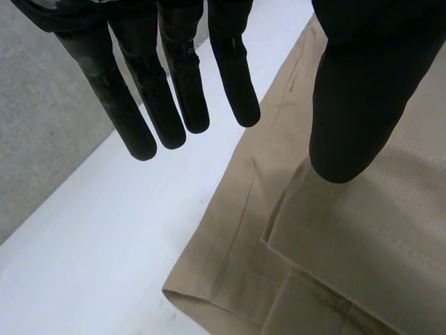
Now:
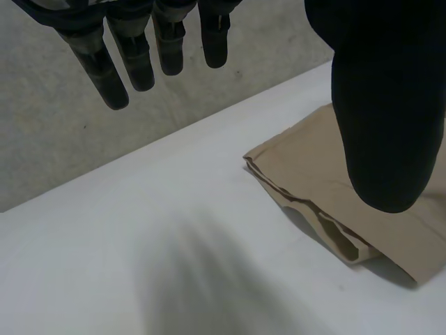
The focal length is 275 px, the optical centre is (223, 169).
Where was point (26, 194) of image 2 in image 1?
out of view
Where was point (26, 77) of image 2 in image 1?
out of view
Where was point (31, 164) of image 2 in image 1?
out of view
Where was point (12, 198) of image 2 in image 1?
out of view
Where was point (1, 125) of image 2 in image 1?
out of view
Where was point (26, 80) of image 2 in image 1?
out of view
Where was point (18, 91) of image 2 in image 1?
out of view
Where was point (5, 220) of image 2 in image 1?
out of view
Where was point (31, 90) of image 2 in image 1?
out of view
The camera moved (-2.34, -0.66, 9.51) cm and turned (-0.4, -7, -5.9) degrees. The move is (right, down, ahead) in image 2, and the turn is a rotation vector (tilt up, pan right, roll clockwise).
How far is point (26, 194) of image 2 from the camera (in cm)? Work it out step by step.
Match in image 1: out of view, so can't triangulate
Depth by eye ≈ 59.6 cm
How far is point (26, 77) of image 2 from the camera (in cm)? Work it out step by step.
Match in image 1: out of view, so can't triangulate
Depth by eye ≈ 53.7 cm
